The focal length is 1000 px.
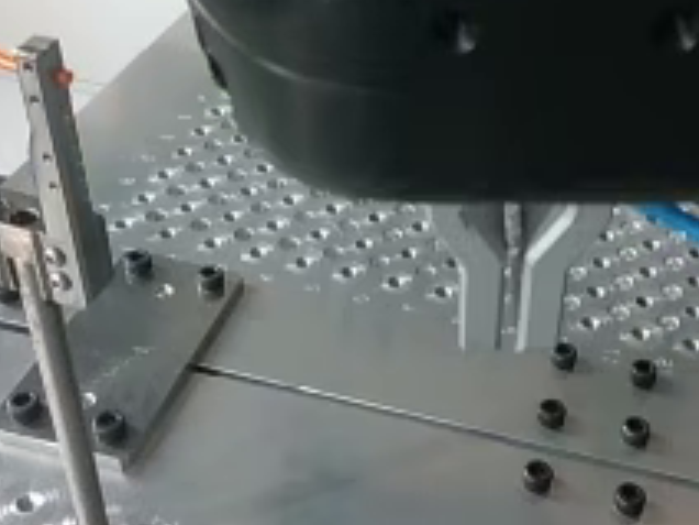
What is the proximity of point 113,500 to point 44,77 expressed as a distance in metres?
0.17

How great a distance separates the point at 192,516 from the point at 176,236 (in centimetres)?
14.7

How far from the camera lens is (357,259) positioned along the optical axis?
0.42m

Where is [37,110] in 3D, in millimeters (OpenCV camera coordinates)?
(-62, -30, 208)

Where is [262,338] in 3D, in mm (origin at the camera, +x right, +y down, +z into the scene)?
(-33, 29, 384)

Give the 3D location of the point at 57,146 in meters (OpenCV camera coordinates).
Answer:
(-0.060, -0.024, 0.212)

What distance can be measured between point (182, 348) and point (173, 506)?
0.07 metres

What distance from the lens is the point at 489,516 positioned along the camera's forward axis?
0.32m

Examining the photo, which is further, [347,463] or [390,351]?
[390,351]

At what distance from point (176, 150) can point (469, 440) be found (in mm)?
219

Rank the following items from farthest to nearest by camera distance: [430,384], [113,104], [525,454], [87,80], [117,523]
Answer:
[87,80], [113,104], [430,384], [525,454], [117,523]

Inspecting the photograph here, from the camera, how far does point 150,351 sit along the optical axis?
37.3 cm

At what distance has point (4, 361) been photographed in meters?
0.37

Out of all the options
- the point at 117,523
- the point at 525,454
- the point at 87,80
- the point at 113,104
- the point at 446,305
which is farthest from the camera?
the point at 87,80

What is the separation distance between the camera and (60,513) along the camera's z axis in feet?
1.05

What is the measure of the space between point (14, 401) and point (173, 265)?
0.295 feet

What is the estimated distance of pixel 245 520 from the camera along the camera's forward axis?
1.046ft

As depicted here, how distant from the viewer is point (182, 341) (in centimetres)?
37.7

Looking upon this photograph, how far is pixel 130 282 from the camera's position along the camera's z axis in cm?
40.5

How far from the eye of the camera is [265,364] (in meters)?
0.37

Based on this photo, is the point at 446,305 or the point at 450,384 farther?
the point at 446,305

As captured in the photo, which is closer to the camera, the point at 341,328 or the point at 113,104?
the point at 341,328

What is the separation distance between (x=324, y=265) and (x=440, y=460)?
112 mm
